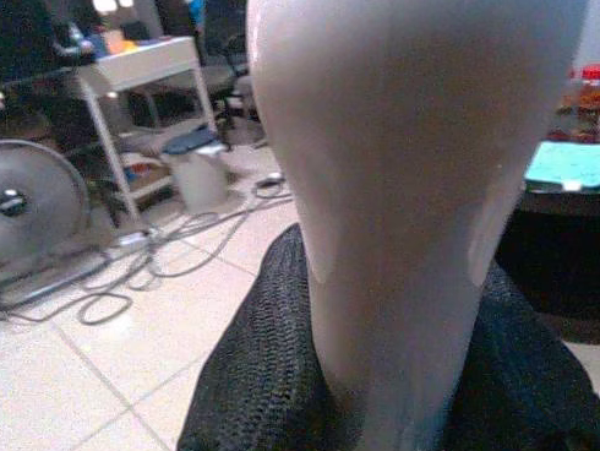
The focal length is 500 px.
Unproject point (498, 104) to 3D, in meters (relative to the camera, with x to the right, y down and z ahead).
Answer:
(0.026, -0.016, 0.063)

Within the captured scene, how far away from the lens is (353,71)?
0.199 ft

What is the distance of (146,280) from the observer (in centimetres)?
157.6

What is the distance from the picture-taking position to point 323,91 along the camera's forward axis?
0.063 metres

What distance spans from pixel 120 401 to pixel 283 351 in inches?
47.95

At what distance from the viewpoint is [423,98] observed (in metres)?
0.061

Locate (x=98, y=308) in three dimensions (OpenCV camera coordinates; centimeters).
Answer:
(-58.2, 24.0, 148.6)

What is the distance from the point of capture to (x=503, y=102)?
0.063 m

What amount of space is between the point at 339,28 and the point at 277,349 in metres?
0.039

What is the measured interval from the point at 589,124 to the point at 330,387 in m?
1.253

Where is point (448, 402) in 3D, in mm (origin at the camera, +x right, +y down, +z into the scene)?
(20, 24, 67)

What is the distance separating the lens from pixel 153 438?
3.425 feet

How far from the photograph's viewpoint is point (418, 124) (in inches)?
2.46

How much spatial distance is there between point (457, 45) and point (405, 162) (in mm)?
16

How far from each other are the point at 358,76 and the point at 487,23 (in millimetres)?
17

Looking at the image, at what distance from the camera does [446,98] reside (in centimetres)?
6.1

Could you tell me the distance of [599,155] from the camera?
0.955 metres

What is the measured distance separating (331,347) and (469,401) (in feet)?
0.069
